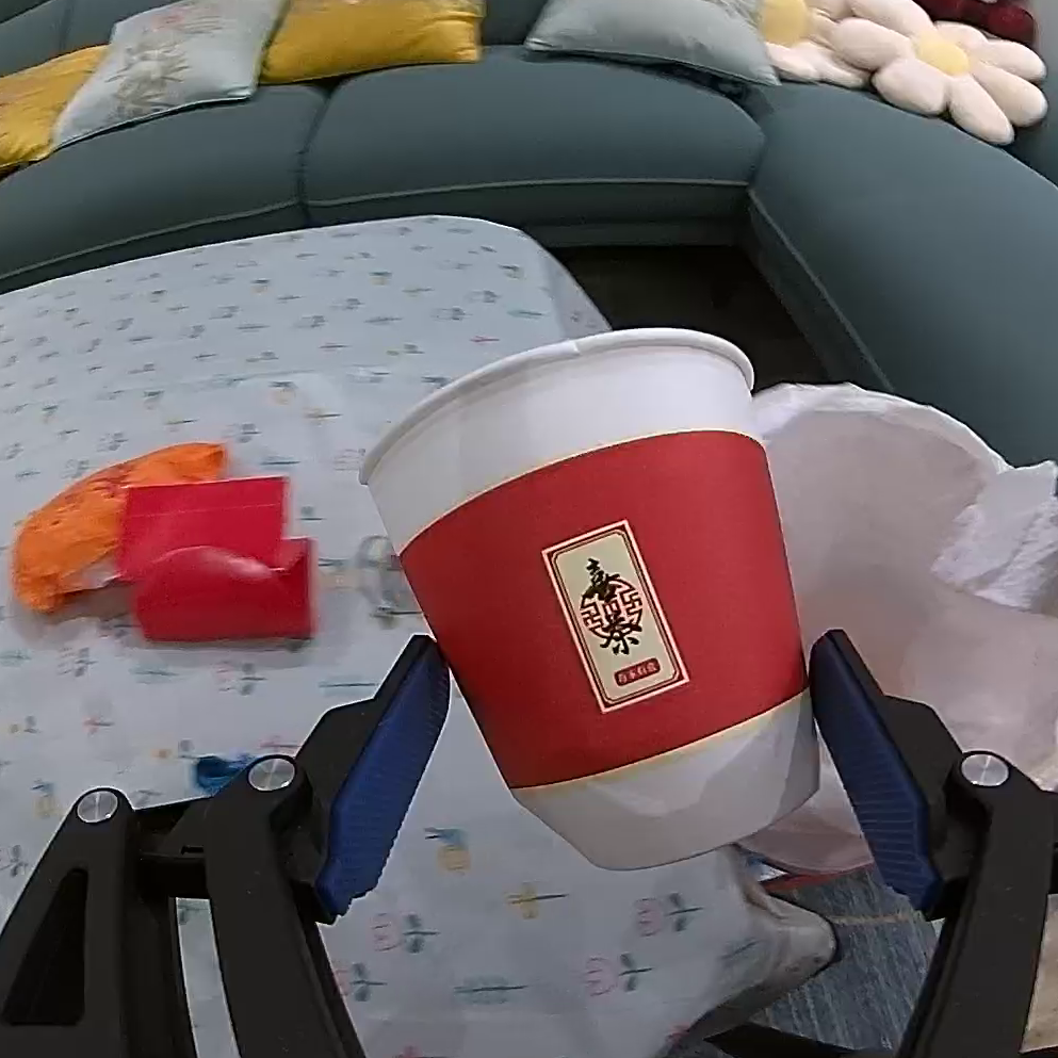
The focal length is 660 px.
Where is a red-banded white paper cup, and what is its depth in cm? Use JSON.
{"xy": [576, 503], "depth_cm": 10.0}
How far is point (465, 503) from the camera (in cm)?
10.4
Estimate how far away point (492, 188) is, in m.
0.853
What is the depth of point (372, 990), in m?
0.164
